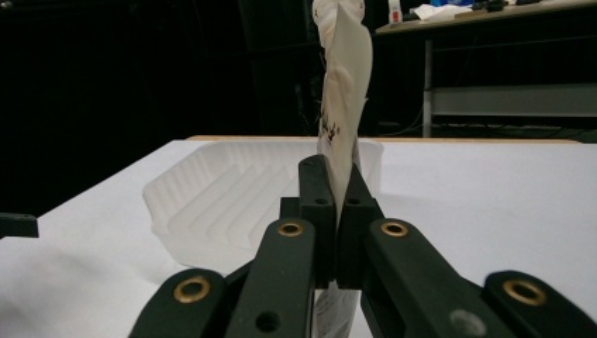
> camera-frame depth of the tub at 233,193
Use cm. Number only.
33.7
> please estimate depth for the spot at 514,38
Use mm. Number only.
1531
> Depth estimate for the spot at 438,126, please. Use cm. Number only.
199.7
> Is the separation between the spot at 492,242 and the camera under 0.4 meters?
yes
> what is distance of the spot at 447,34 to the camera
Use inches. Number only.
42.9
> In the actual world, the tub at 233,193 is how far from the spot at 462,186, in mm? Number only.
273
